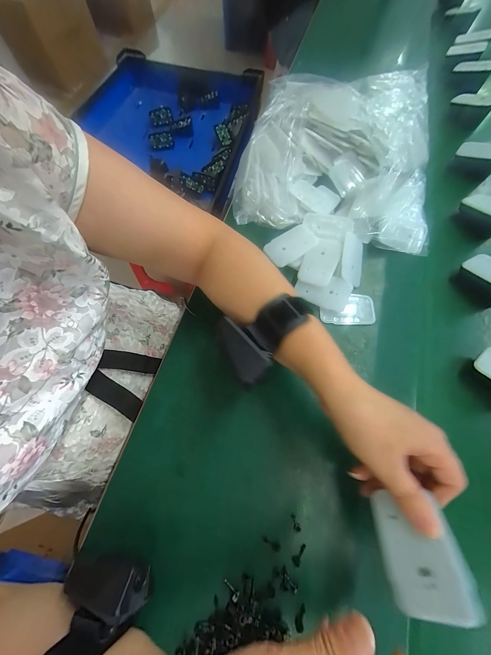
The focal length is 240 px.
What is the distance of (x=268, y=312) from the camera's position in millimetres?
209

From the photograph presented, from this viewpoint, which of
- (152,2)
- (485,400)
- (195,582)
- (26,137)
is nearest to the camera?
(26,137)

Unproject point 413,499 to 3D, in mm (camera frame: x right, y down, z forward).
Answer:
(119, 122, 169)

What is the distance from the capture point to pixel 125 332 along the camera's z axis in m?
0.325

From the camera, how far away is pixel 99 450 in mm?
295

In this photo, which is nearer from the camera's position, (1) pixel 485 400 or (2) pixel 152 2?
(1) pixel 485 400

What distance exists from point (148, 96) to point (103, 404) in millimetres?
902

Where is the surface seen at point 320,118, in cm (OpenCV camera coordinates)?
(11.0, -30.8, 35.1)

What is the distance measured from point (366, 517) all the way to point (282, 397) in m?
0.136

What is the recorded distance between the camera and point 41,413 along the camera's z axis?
187mm

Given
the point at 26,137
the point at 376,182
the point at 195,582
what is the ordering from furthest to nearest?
the point at 376,182, the point at 195,582, the point at 26,137

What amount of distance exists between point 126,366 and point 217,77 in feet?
2.868

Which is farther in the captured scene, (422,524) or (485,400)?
(485,400)

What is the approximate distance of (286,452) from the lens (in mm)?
281

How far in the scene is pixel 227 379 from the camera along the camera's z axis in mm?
310

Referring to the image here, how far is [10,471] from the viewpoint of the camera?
166 millimetres

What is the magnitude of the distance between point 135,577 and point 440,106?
832mm

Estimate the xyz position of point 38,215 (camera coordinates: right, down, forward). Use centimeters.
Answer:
(-12.3, -6.6, 14.2)

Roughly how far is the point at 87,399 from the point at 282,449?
0.763 feet

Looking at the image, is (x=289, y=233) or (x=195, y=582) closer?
(x=195, y=582)

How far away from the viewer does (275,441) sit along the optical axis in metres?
0.290

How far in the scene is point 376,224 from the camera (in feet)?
1.043

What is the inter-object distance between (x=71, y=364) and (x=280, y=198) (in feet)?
1.026
